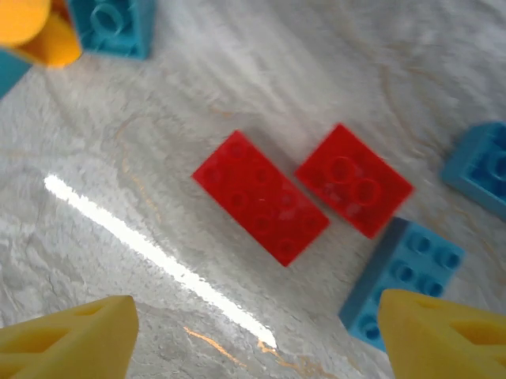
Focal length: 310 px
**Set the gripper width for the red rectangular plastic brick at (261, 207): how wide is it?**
approximately 0.031 m

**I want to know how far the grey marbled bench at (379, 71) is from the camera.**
approximately 0.161 m

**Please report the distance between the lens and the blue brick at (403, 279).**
approximately 0.148 m

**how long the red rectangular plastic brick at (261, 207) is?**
approximately 0.063 m

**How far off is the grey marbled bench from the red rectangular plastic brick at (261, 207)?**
approximately 0.096 m

